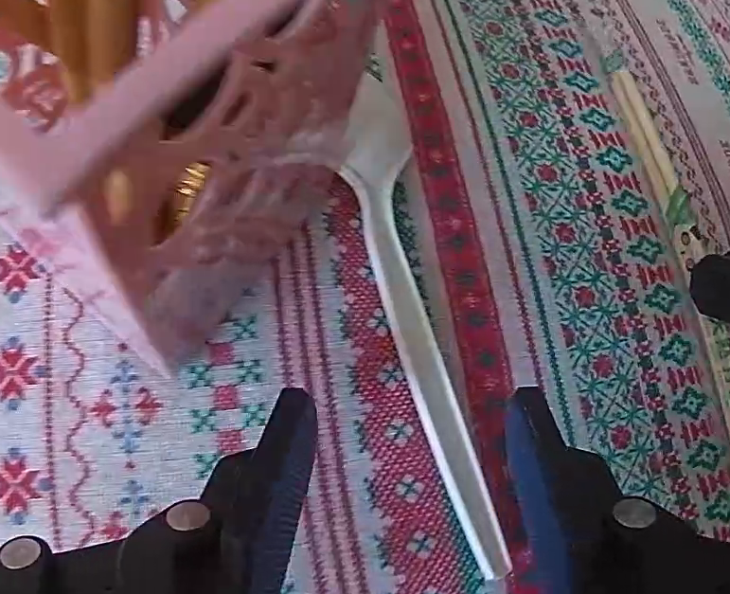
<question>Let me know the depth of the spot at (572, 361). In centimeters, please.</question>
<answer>Roughly 16.0 centimeters from the viewpoint.</answer>
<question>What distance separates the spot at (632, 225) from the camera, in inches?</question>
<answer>Roughly 7.2 inches.</answer>
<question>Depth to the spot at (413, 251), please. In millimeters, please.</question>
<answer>Estimated at 164 millimeters.</answer>
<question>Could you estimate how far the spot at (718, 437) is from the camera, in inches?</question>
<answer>Close to 6.3 inches.</answer>
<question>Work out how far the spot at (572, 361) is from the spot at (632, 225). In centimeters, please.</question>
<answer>5.8 centimeters</answer>
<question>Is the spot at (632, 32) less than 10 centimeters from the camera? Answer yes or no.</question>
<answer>No</answer>
